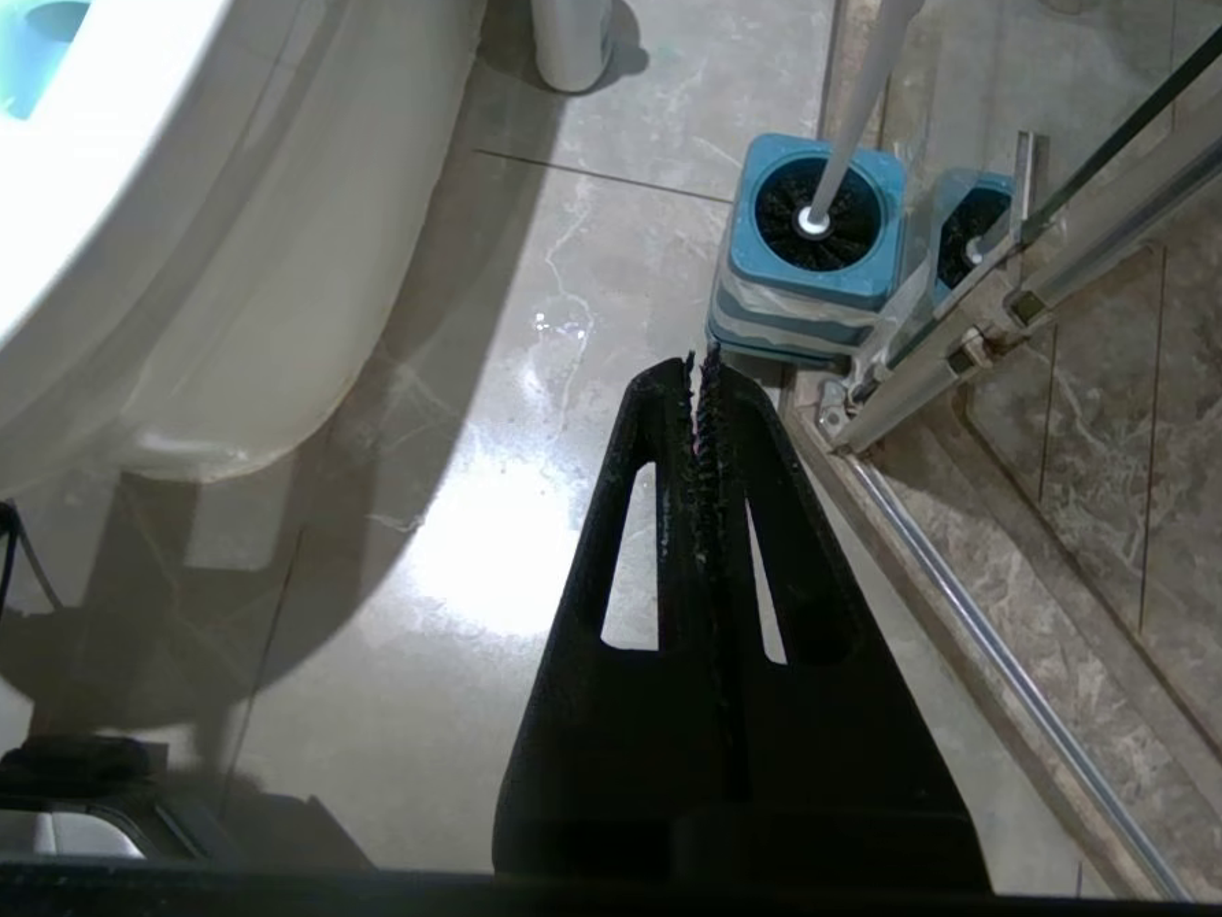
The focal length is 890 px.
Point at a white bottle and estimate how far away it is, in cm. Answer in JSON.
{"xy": [573, 70], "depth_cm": 72.4}
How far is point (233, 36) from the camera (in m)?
0.317
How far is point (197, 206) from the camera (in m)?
0.346
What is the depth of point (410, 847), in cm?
61.2
